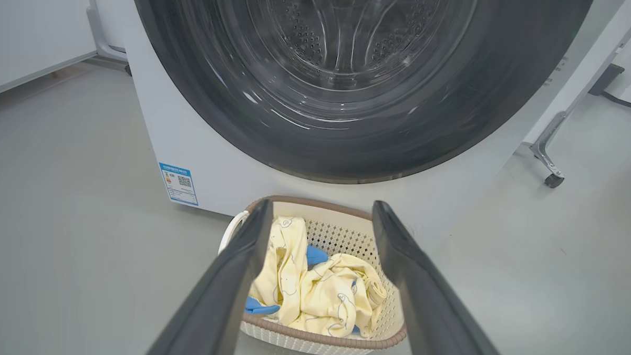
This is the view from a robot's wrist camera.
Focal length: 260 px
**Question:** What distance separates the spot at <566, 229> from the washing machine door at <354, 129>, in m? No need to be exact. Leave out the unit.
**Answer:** 0.90

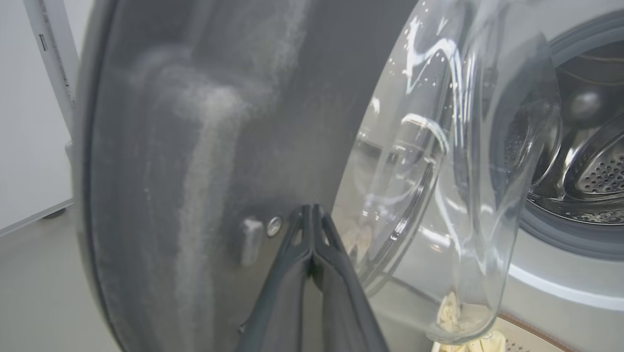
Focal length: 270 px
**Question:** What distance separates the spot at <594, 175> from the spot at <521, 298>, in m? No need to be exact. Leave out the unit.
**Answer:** 0.24

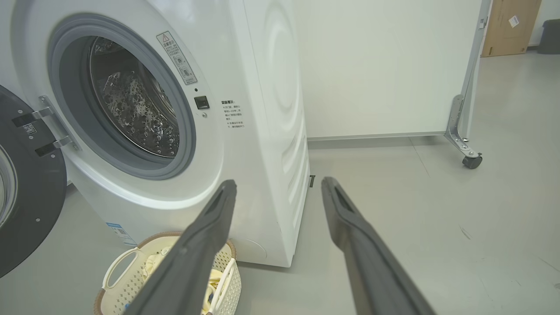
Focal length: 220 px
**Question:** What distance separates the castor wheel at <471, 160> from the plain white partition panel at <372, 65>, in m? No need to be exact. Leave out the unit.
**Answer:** 0.51

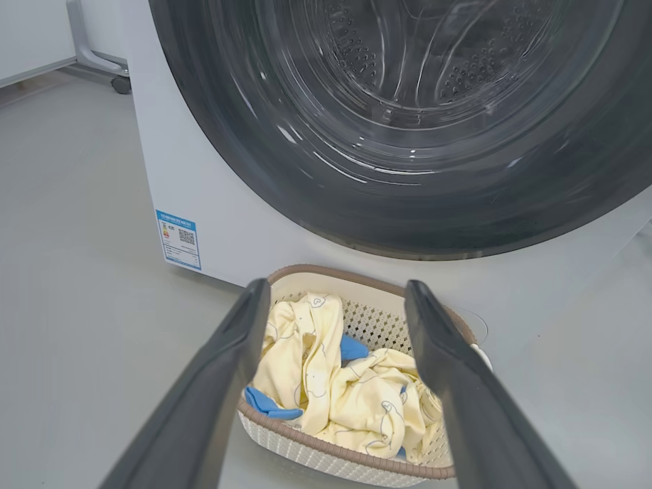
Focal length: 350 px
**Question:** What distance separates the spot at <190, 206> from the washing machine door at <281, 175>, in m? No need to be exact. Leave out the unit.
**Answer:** 0.18

